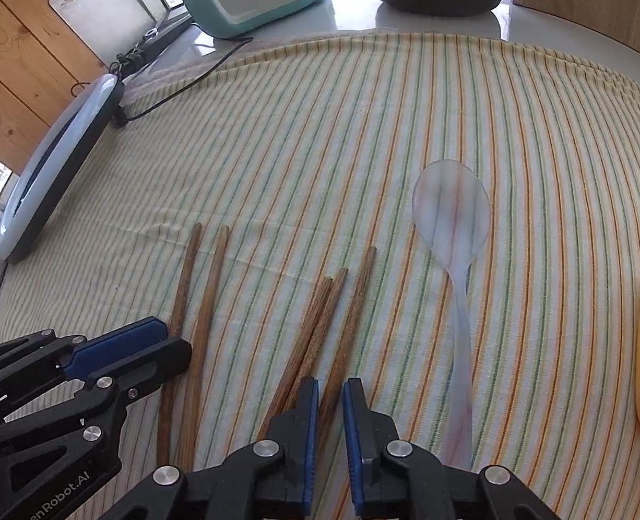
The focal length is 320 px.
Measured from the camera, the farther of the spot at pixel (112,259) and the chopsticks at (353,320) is the spot at pixel (112,259).
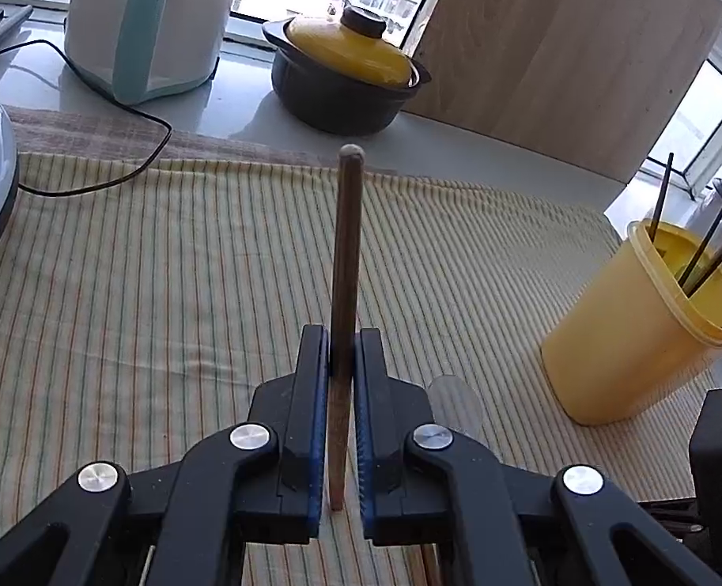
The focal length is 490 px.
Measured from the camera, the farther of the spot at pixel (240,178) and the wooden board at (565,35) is the wooden board at (565,35).
